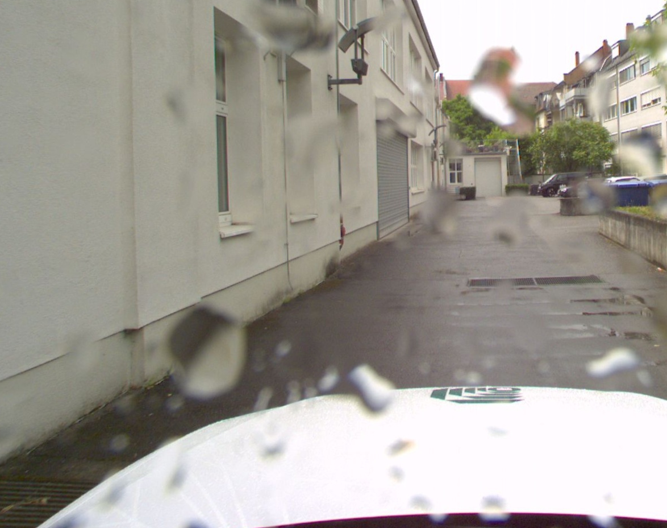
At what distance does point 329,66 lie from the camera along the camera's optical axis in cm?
977

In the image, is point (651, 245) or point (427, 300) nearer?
point (427, 300)

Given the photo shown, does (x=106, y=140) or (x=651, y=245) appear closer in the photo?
(x=106, y=140)

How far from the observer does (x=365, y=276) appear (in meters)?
10.1

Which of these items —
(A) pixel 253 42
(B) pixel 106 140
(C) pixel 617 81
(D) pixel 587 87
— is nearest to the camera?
(B) pixel 106 140

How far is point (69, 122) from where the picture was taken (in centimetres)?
397

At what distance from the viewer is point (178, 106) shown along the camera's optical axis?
4.96 metres

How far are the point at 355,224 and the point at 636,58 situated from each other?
22.1 ft

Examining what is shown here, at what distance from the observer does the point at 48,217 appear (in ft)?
12.6

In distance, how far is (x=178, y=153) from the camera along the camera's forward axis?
16.4 ft

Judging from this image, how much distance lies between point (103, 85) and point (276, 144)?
3243mm

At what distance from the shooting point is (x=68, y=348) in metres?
4.07

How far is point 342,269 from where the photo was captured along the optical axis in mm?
10699

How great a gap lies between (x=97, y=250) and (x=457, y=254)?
28.4 ft

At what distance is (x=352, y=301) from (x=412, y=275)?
82.0 inches

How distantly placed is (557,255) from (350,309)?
5.22 metres

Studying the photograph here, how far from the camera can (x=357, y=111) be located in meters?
12.5

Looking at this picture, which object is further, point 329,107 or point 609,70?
point 609,70

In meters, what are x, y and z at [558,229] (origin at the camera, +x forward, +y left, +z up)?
(15.62, -6.73, 0.93)

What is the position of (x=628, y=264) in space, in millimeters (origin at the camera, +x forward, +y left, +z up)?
(9102, -5237, -91)

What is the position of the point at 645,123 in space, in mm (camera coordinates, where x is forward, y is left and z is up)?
(43398, -27521, 12028)

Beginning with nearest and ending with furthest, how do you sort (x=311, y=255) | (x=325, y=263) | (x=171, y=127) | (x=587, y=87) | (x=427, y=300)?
(x=171, y=127), (x=427, y=300), (x=311, y=255), (x=325, y=263), (x=587, y=87)

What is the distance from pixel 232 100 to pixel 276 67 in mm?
841
